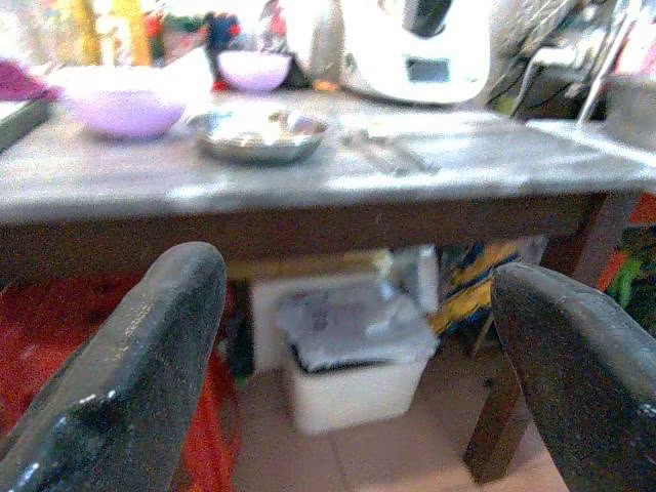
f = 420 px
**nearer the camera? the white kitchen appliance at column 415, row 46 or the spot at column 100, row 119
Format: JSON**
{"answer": "spot at column 100, row 119"}

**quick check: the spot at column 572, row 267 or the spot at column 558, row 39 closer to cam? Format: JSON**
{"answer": "spot at column 572, row 267"}

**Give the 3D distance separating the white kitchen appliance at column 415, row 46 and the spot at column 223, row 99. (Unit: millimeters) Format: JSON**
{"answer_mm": 387}

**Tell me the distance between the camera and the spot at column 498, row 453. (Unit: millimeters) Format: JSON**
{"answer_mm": 853}

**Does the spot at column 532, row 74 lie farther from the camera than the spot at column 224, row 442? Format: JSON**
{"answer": true}

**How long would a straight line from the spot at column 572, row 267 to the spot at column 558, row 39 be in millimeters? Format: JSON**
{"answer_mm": 609}

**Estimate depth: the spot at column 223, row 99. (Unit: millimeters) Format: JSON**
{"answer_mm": 749}

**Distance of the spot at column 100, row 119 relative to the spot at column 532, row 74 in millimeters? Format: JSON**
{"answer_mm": 928}

